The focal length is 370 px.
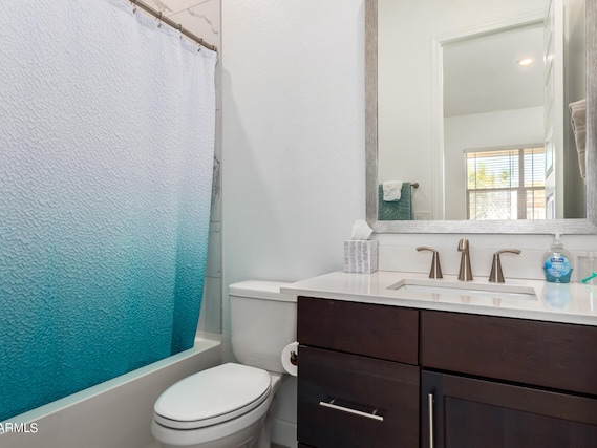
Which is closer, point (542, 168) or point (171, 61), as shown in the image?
point (542, 168)

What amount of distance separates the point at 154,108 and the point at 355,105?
87cm

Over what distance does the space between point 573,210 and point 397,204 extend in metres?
0.59

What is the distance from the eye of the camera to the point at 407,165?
4.92ft

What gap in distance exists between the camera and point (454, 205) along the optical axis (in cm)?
140

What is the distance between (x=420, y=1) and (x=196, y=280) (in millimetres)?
1594

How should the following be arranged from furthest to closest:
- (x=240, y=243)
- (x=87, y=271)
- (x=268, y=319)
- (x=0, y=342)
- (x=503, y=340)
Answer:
1. (x=240, y=243)
2. (x=268, y=319)
3. (x=87, y=271)
4. (x=0, y=342)
5. (x=503, y=340)

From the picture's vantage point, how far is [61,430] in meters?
1.22

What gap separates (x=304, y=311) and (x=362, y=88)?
1006mm

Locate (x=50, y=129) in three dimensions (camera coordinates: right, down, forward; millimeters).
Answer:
(-814, -311, 1205)

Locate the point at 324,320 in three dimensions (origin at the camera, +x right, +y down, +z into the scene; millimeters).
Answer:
(77, 283, 1070)

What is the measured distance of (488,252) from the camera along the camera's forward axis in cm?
133

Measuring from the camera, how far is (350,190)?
1.61m

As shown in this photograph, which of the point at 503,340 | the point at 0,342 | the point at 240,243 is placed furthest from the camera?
the point at 240,243

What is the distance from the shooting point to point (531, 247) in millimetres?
1282

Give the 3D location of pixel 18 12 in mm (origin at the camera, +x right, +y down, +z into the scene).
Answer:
(-855, -647, 1119)

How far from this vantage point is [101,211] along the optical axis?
137 cm

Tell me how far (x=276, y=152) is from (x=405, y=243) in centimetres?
77

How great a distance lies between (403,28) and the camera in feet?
4.90

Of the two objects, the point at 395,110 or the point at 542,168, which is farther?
the point at 395,110

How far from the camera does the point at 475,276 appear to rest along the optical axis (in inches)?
53.0

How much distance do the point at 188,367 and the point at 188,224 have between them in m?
0.68

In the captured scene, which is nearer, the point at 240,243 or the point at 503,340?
the point at 503,340
